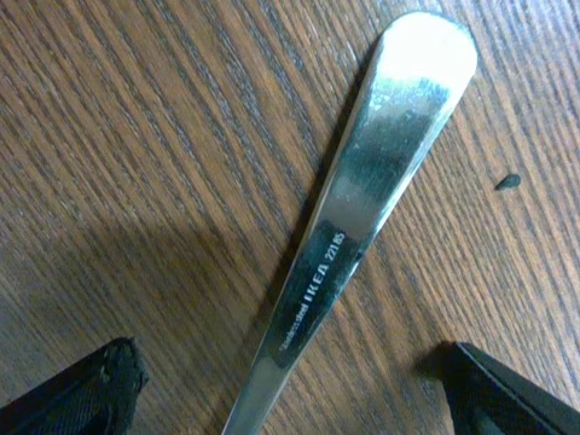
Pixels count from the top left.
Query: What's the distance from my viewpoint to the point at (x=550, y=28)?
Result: 7.6 cm
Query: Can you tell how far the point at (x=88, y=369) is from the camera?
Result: 7.5 cm
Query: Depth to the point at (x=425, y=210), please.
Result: 8.8 cm
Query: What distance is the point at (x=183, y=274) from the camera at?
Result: 9.8 cm
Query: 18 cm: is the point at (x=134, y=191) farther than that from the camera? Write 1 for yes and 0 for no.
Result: 0
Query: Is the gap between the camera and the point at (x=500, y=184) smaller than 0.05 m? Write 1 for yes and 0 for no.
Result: 0
